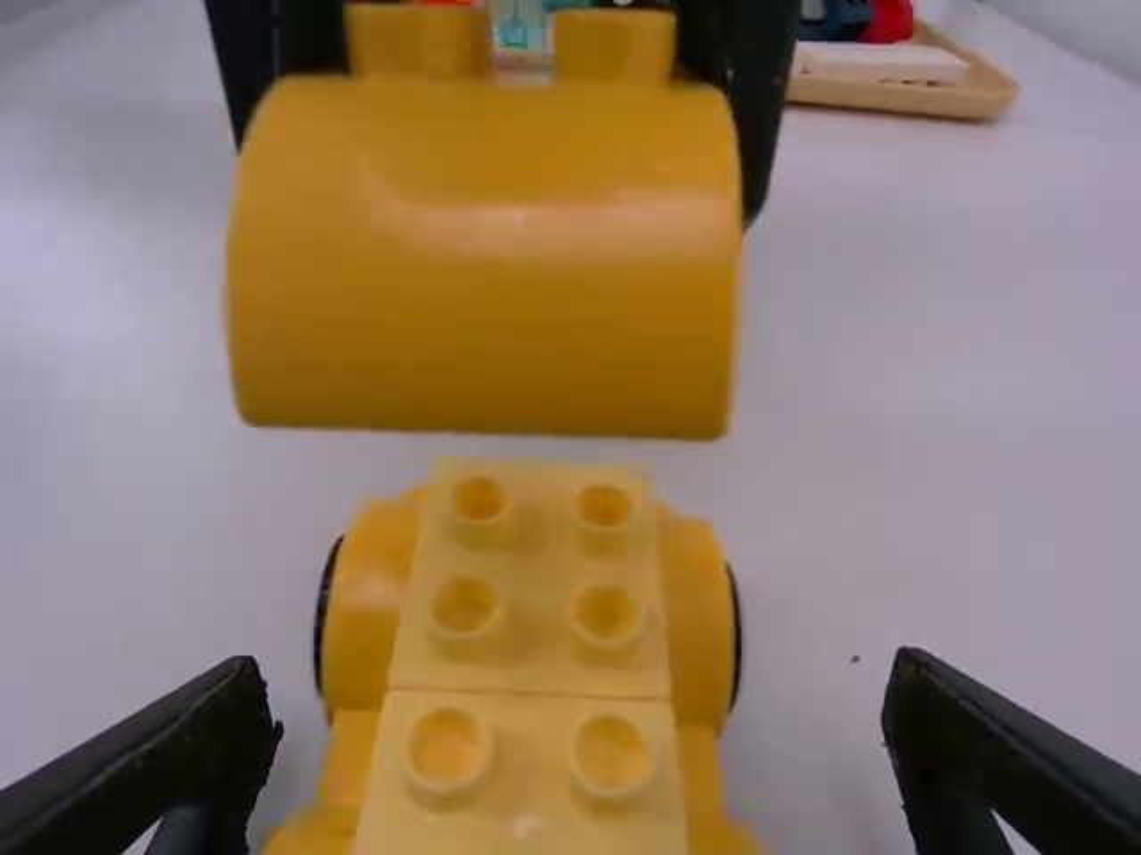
the curved yellow block located at [466, 253] grip opening (cm):
3.3
the curved yellow block located at [466, 253] range from camera (cm):
4.6
